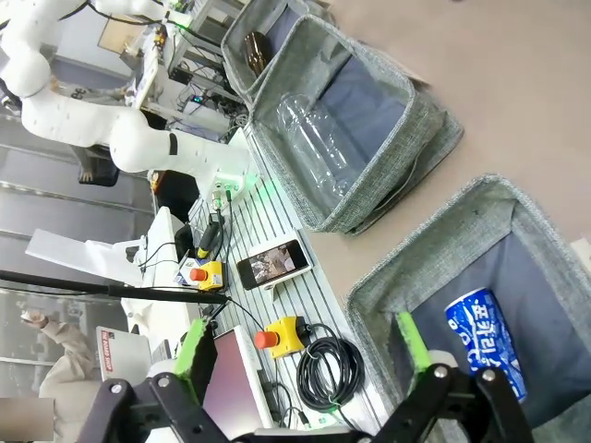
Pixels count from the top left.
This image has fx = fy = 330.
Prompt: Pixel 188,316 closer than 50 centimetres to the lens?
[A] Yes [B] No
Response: B

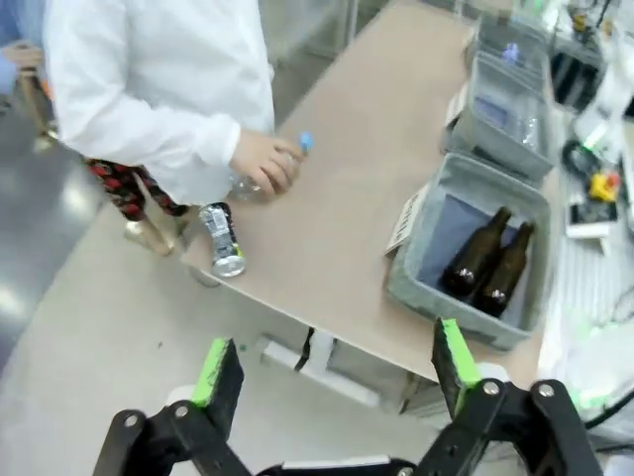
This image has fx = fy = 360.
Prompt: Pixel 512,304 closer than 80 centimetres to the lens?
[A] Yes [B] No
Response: A

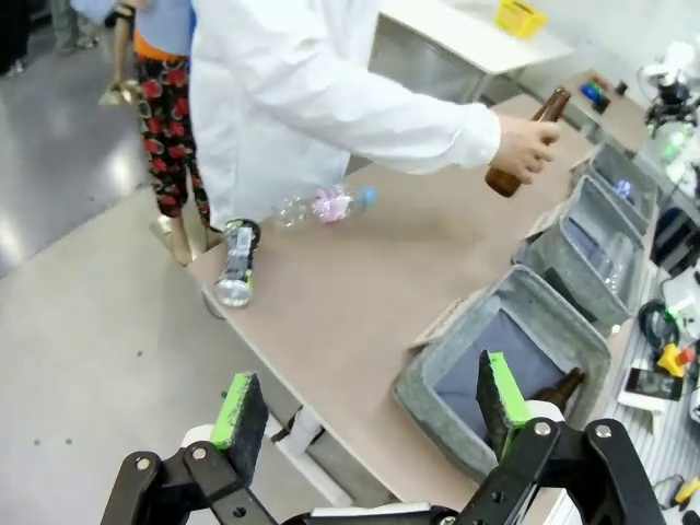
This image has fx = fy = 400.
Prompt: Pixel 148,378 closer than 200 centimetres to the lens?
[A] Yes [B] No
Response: A

